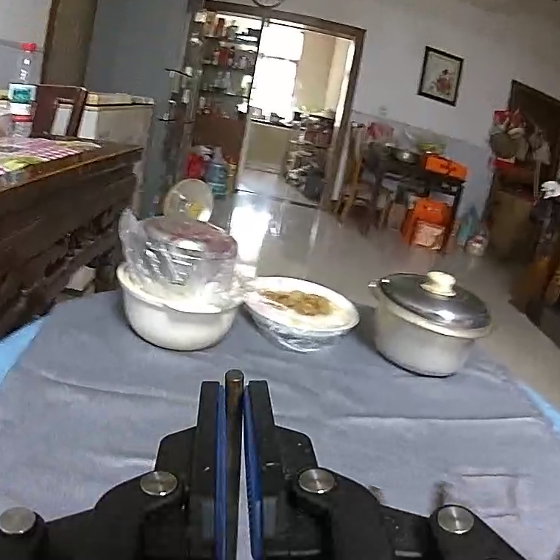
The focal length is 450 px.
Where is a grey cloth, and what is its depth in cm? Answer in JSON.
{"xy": [77, 422], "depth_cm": 44.4}
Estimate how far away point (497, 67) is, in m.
4.05
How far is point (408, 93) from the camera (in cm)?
432.6
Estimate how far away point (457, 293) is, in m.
0.67
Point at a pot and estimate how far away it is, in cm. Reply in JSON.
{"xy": [429, 322], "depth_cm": 61.1}
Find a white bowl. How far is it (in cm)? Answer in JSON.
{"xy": [154, 319], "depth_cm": 59.1}
